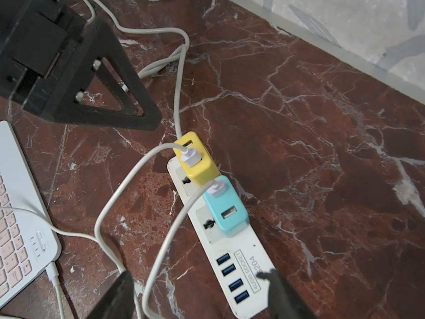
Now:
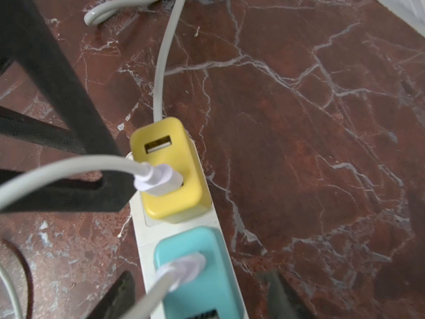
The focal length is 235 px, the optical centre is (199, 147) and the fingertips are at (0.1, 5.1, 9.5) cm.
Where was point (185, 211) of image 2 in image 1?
[206, 172]
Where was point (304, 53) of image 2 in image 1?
[262, 81]
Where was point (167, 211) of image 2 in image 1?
[196, 173]
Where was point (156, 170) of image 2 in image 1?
[189, 150]
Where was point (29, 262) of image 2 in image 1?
[118, 241]
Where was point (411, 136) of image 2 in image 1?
[334, 117]
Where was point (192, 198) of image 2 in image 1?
[209, 164]
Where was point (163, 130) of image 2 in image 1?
[187, 139]
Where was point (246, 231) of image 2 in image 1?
[246, 193]
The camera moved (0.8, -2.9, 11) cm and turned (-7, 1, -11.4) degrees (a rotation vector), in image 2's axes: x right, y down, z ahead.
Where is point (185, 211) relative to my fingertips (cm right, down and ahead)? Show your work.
Match in image 1: (206, 172)
Lens distortion: small
With the camera's turn undone = (206, 172) rotated by (7, -1, 11.4) degrees = (200, 144)
Parallax in y = 144 - 211 = -67 px
Pixels from centre = 144 - 147 = -3 px
Depth = (focal length · move down - pixels from centre · move ahead) / parallax = (235 · (-2.9) - (-3) · 11) / (-67) = (-681.5 - (-33)) / (-67) = -648.5 / (-67) = 9.7 cm
Right of the camera ≈ -0.5 cm
Down from the camera ≈ 2.5 cm
Offset = (right, down, depth) - fingertips = (-0.5, 2.5, 9.7) - (0.1, 5.1, 9.5) = (-0.6, -2.6, 0.2) cm
Would closing now pinch that exact spot? no
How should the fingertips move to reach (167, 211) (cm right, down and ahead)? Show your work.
Match in image 1: (196, 173)
Lens distortion: small
With the camera's turn undone = (196, 173) rotated by (7, -1, 11.4) degrees = (190, 143)
Parallax in y = 143 - 211 = -68 px
Pixels from centre = 143 - 147 = -4 px
Depth = (focal length · move down - pixels from centre · move ahead) / parallax = (235 · (-2.9) - (-4) · 11) / (-68) = (-681.5 - (-44)) / (-68) = -637.5 / (-68) = 9.4 cm
Right of the camera ≈ -1.3 cm
Down from the camera ≈ 2.4 cm
Offset = (right, down, depth) - fingertips = (-1.3, 2.4, 9.4) - (0.1, 5.1, 9.5) = (-1.4, -2.7, -0.1) cm
Would closing now pinch that exact spot? no
